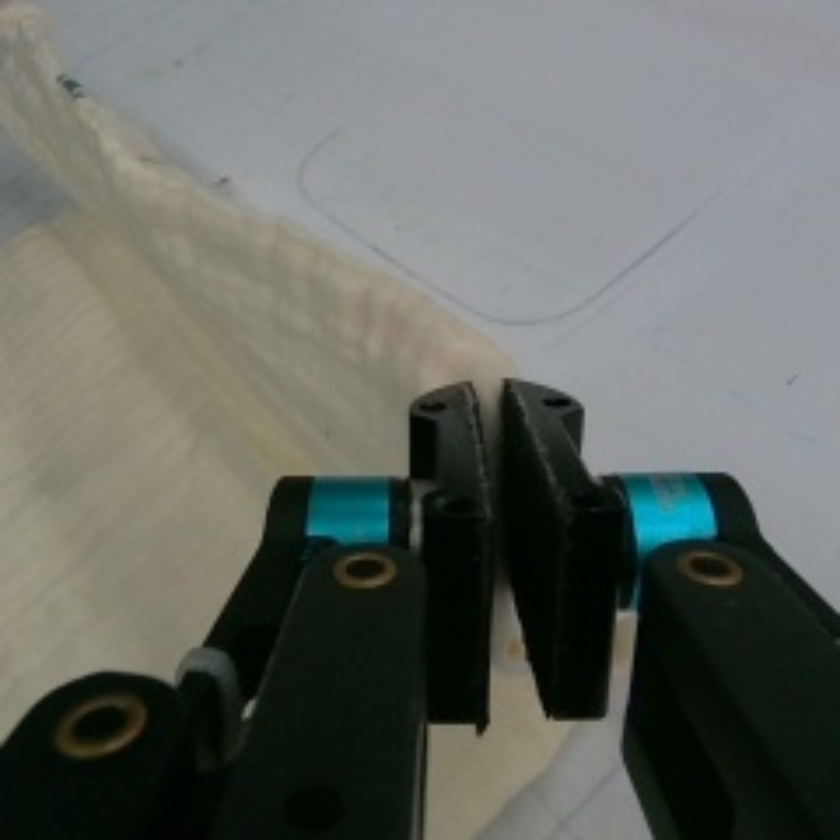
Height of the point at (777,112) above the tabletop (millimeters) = 0
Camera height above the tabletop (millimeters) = 176
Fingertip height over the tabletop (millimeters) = 81
